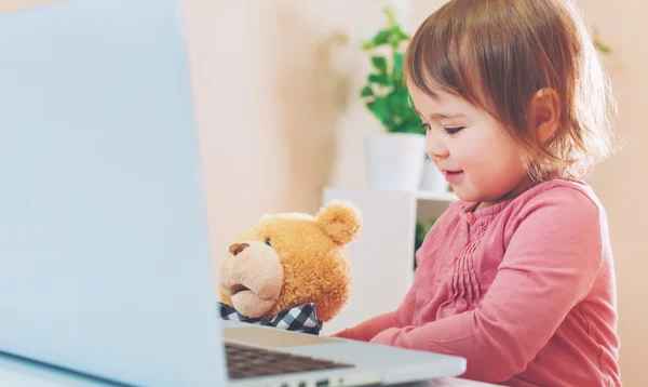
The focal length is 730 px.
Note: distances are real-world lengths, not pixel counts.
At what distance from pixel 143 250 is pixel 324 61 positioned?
1914 mm

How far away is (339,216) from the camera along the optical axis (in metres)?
1.03

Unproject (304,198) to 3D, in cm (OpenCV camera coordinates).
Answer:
(-6, 1, 221)

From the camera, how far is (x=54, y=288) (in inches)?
18.8

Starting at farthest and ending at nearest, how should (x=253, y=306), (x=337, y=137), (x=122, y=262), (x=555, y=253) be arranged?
(x=337, y=137), (x=253, y=306), (x=555, y=253), (x=122, y=262)

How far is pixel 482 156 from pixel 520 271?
18 centimetres

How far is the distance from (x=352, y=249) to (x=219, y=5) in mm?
781

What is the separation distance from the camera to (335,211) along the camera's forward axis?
3.36ft

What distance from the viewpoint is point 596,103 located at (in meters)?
0.96

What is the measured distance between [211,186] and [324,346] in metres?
1.20

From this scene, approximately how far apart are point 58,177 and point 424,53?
606 millimetres

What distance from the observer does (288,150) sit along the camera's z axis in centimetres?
214

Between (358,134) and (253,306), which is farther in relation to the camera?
(358,134)

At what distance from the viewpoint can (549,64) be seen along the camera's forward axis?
0.89m

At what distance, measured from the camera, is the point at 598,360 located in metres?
0.85

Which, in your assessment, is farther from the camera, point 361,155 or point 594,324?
point 361,155

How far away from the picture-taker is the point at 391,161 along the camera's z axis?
2.10 m

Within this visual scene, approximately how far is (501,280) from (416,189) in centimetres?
142

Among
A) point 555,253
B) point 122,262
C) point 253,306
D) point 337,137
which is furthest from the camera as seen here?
point 337,137

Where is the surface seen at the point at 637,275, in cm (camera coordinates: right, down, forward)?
(101, 26, 234)

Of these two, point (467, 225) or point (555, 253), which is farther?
point (467, 225)

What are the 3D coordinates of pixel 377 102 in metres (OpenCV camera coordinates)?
(0.16, -0.27, 2.19)

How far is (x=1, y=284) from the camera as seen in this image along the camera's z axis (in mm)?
530
